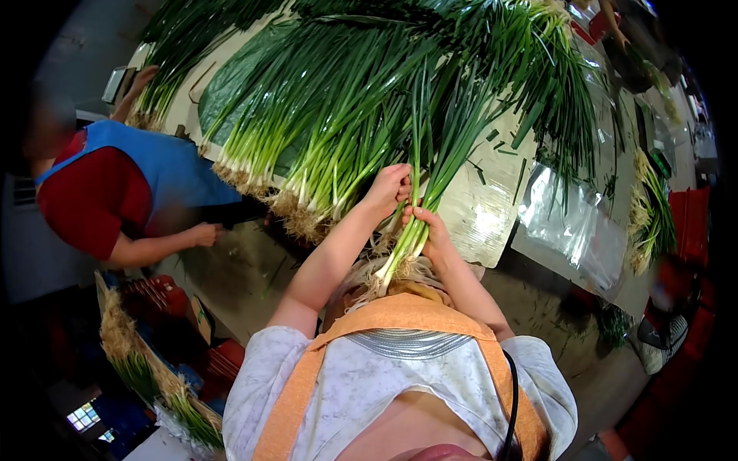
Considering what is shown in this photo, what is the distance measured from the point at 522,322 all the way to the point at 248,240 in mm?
2008

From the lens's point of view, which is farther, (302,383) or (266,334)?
(266,334)

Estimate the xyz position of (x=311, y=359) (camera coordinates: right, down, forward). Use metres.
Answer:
(-0.059, 0.148, 0.235)

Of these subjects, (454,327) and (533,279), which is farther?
(533,279)

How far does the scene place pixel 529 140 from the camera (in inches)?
20.48

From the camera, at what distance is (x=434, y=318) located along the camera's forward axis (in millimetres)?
256

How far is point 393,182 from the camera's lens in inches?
15.67

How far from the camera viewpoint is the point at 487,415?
0.483 ft

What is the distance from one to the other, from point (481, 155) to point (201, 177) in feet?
2.973

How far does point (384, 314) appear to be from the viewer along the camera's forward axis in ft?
0.887

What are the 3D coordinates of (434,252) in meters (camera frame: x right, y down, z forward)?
(0.131, 0.044, 0.421)

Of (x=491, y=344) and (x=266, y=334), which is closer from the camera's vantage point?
(x=491, y=344)

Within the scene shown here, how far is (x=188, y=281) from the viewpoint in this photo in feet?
5.440

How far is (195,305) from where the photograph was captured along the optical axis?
5.462 ft

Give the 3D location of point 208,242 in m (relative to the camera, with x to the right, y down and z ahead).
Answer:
(-0.479, 0.043, 0.623)

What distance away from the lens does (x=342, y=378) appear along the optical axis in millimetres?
205

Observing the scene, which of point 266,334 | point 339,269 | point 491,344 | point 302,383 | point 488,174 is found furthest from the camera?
point 488,174

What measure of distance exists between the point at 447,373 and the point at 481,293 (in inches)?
8.78

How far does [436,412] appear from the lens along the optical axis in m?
0.170

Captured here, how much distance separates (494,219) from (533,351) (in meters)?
0.388

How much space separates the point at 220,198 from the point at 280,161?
38.5 cm

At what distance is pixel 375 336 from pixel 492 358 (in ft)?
0.450

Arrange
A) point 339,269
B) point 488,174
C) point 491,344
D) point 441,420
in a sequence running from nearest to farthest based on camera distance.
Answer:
point 441,420 < point 491,344 < point 339,269 < point 488,174
